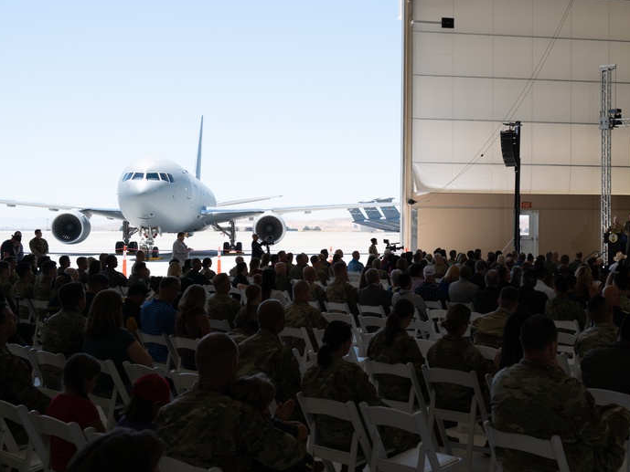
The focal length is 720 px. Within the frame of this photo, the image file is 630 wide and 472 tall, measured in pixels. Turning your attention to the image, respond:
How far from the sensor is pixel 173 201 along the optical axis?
22.6 meters

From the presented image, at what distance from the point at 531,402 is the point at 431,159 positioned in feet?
62.9

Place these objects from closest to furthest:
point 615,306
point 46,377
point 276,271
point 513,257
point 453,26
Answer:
point 46,377
point 615,306
point 276,271
point 513,257
point 453,26

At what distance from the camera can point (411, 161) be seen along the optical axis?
870 inches

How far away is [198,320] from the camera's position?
552 cm

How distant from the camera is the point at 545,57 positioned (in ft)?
72.1

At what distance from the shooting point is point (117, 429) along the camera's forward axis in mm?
1735

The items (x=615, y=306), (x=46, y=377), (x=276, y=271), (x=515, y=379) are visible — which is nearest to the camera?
(x=515, y=379)

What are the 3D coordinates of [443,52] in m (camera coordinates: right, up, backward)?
(3.85, 5.53, -21.54)

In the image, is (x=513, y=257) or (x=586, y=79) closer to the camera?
(x=513, y=257)

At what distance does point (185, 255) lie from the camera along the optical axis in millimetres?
17951

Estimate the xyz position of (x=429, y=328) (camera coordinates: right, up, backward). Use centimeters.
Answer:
(103, -83, -642)

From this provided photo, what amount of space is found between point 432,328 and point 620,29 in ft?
63.1

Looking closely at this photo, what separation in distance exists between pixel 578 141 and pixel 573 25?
3.58m

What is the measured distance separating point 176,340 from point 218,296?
5.65ft

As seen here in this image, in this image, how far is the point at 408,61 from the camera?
21.5 meters

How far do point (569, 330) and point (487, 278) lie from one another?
152cm

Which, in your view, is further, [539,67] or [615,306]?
[539,67]

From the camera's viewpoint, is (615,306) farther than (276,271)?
No

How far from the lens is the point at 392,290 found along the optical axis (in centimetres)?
858

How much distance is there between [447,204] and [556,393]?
66.7 ft

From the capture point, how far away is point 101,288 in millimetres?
6779

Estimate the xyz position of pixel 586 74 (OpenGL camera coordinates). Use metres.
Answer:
(8.49, 5.07, -22.13)
